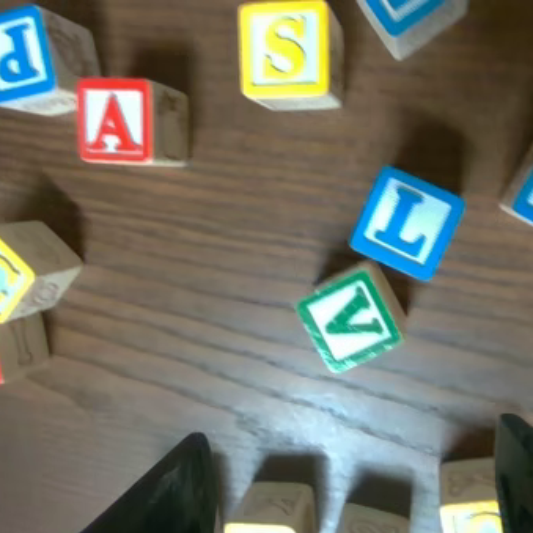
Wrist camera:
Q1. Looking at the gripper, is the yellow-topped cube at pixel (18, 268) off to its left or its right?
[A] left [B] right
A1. A

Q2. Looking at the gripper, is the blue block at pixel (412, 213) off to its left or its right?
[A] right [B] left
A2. A

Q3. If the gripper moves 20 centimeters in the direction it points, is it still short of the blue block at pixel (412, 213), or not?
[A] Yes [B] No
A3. B

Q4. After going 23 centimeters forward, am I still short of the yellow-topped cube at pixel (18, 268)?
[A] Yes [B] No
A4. B

